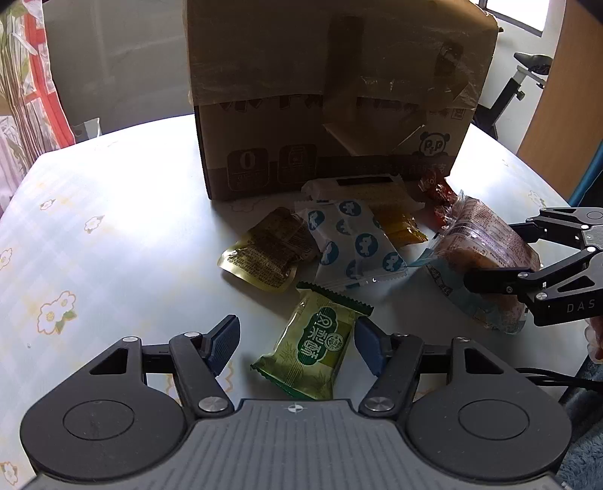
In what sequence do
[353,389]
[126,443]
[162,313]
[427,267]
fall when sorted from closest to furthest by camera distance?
[126,443] → [353,389] → [162,313] → [427,267]

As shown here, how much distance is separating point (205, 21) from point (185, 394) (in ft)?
0.67

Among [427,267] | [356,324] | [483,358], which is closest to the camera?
[483,358]

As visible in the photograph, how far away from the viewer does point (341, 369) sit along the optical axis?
6.36 inches

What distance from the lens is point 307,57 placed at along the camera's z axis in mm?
171

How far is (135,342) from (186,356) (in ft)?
0.07

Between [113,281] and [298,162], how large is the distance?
0.19 meters

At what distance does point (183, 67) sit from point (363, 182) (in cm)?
133.9

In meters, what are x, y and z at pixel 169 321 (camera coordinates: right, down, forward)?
(-0.086, 0.045, 0.174)

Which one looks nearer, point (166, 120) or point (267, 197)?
point (267, 197)

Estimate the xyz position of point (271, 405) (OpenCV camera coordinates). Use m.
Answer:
(-0.006, 0.036, 0.060)

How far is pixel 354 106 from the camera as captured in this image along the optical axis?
20.5cm

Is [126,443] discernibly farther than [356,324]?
No

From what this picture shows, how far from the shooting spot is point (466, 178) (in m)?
0.33

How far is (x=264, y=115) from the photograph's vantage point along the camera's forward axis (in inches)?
7.94

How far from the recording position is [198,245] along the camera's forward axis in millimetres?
219

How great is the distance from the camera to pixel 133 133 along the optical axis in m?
0.36

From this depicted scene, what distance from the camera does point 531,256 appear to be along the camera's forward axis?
7.11 inches

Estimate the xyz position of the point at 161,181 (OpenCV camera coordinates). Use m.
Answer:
(-0.146, -0.079, 0.275)

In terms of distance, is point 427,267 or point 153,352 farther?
point 427,267

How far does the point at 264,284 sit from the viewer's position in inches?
7.58

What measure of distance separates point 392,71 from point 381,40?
3.1 cm

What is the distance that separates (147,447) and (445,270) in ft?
0.69
